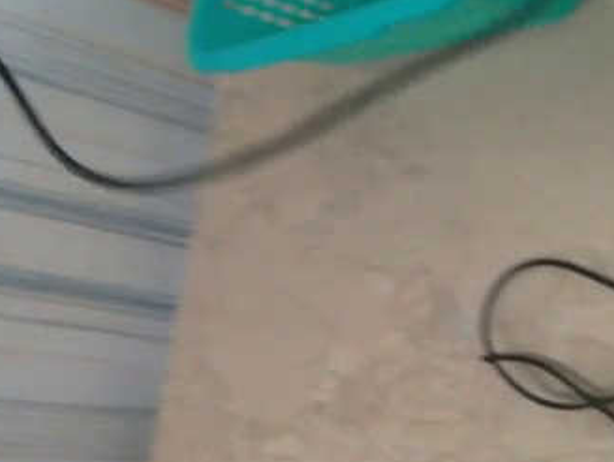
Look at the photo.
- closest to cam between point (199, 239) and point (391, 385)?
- Point (391, 385)
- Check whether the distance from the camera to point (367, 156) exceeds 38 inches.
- No
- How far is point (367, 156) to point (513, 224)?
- 5.3 inches
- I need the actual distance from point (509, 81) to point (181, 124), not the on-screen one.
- 16.0 inches
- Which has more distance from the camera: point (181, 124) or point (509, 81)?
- Point (181, 124)
